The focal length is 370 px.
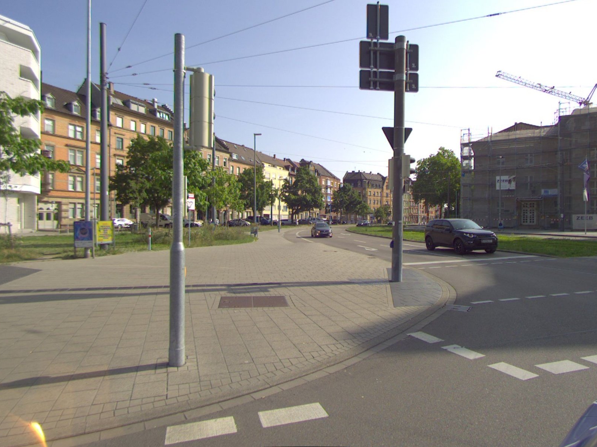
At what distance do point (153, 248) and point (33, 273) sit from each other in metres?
6.94

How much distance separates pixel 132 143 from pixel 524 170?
54.1 metres

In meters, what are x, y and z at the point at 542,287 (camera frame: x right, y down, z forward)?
(5.72, 1.44, 8.53)

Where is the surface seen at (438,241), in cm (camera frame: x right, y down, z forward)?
(742, 94, 1937)

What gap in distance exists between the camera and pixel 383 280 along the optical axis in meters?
9.36

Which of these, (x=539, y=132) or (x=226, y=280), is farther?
(x=539, y=132)

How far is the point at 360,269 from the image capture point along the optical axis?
37.3 feet

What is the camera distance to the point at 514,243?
2146 centimetres

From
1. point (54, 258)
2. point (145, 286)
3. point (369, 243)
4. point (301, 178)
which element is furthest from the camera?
point (301, 178)

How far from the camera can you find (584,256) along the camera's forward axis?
14.4 metres

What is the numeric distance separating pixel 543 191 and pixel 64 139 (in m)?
67.2

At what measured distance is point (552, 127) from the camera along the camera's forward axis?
52.0 metres

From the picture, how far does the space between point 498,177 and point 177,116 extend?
5678cm

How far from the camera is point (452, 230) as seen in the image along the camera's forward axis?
18.3 meters

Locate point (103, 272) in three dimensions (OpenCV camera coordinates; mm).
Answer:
(-5099, 1238, 9836)

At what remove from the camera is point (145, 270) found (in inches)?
408

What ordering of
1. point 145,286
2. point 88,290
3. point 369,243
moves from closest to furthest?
point 88,290 < point 145,286 < point 369,243

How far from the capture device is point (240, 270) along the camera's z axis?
10526 millimetres

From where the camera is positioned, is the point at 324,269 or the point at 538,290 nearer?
the point at 538,290

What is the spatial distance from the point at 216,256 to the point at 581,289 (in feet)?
36.3

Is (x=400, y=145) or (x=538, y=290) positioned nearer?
(x=538, y=290)

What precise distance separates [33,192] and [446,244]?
38.7 metres

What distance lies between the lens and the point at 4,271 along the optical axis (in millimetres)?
9601
